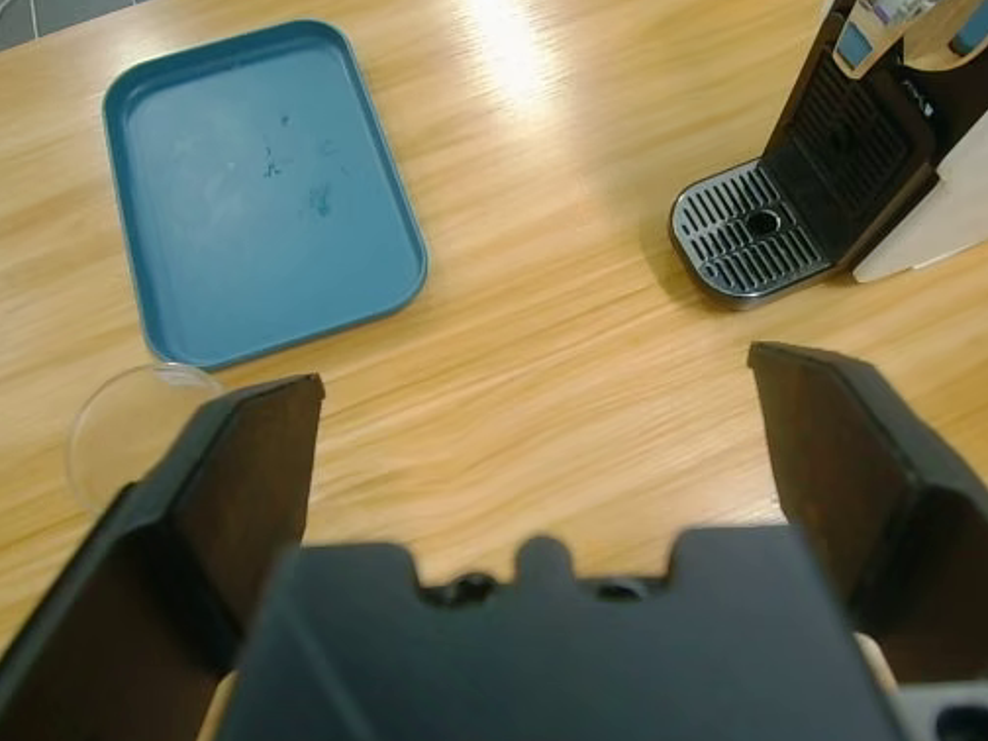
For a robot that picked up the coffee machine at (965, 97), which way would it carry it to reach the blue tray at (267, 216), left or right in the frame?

left

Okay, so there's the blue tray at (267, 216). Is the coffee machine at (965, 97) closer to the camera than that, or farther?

closer

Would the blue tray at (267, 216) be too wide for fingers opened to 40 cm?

nope

